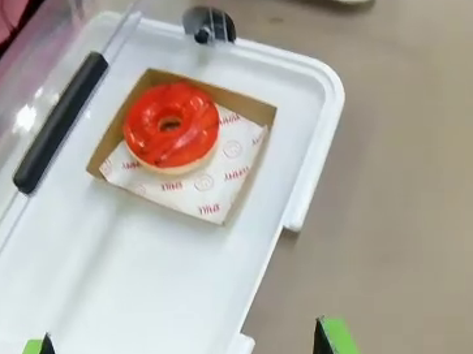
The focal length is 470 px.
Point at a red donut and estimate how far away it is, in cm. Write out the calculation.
Position in the image: (171, 124)
Edge pixels: (139, 161), (206, 94)
Span in pixels = √((206 − 139)² + (161 − 94)²) = 95 px
True span ≈ 9.3 cm
Depth = focal length × true span ÷ span in pixels = 470 × 9.3 ÷ 95 = 46.0 cm
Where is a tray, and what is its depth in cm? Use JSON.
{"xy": [151, 345], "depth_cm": 38.7}
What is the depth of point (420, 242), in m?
0.40
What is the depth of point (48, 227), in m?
0.45
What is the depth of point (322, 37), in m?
0.50
